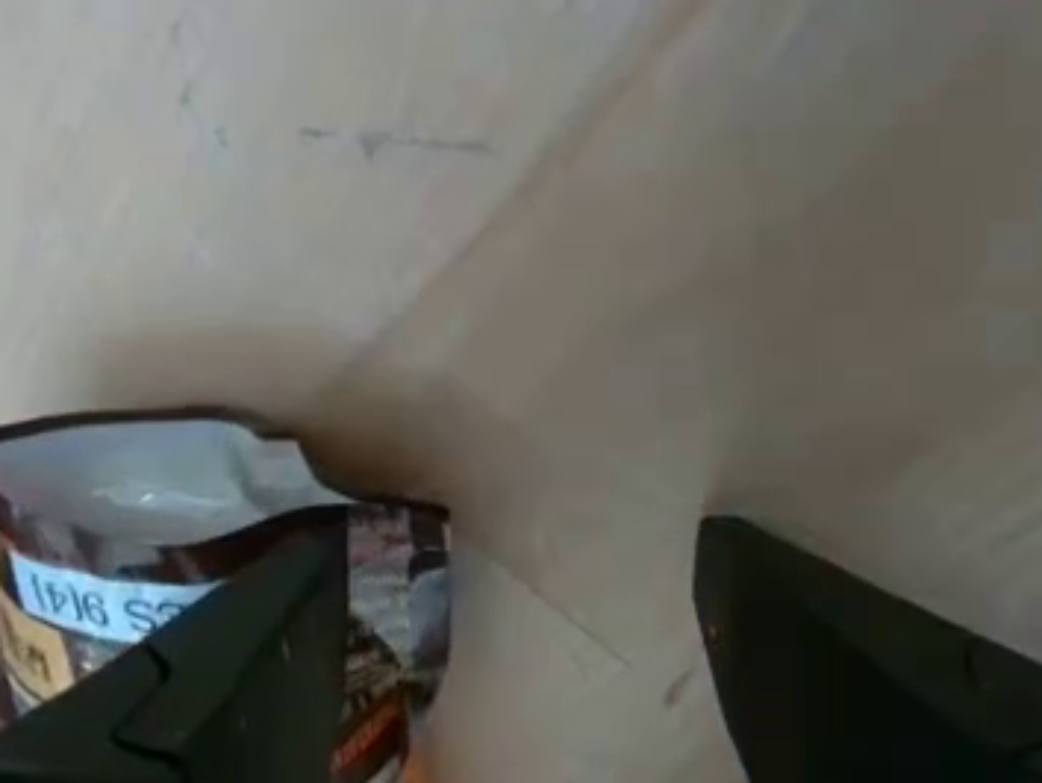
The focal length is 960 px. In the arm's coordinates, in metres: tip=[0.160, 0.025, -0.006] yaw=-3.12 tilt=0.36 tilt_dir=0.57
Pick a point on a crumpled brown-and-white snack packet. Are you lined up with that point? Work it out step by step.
Crumpled brown-and-white snack packet: pixel (172, 566)
Where the gripper would land: (531, 509)
Gap right in the picture ≈ -0.033 m
Gap up in the picture ≈ 0.005 m, after correcting for the viewing angle (in raw pixels, the point is below the landing spot)
Picture right, in the arm's axes = (cos(yaw), sin(yaw)) = (cos(-3.12), sin(-3.12)) = (-1.000, -0.022)
Picture up, in the arm's axes = (-sin(yaw), cos(yaw)) = (0.022, -1.000)
Move = gap right * picture right + gap up * picture up = -0.033 * (-1.000, -0.022) + 0.005 * (0.022, -1.000) = (0.033, -0.004) m
Target = tip + move = (0.160, 0.025) + (0.033, -0.004) = (0.193, 0.021) m
Length of the move = sqrt(0.033^2 + (-0.004)^2) = 0.033 m
Lined up (within 0.02 m)? 0.033 >= 0.02, so no
